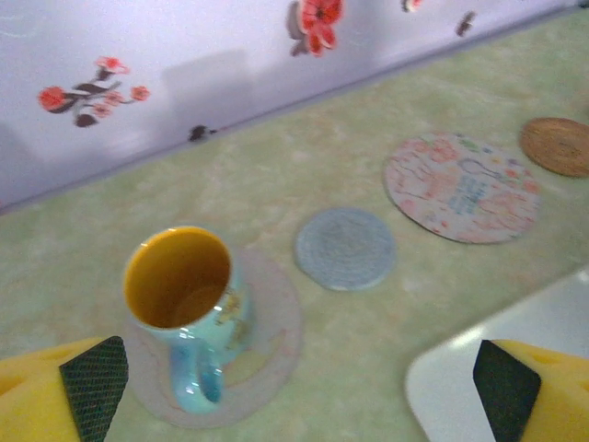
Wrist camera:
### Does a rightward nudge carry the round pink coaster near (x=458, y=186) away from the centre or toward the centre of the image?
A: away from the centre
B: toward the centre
A

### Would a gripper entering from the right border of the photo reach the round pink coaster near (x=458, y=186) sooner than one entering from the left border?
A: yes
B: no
A

